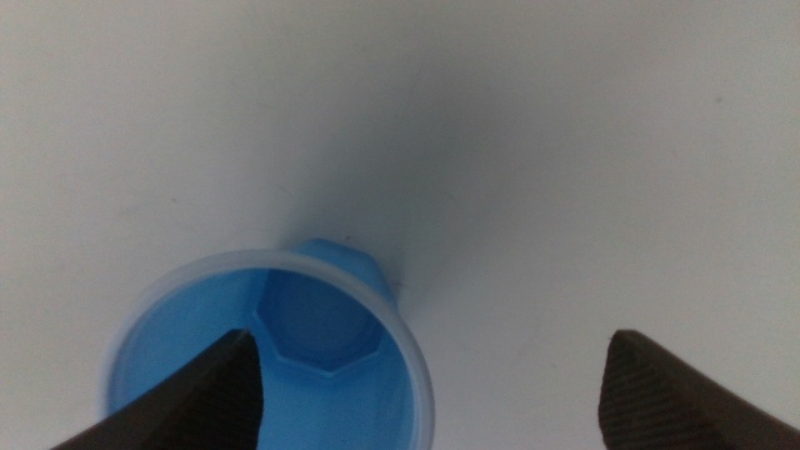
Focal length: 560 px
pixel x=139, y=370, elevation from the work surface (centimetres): 6.5
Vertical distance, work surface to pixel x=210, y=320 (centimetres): 2.6
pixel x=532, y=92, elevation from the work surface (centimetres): 0.0
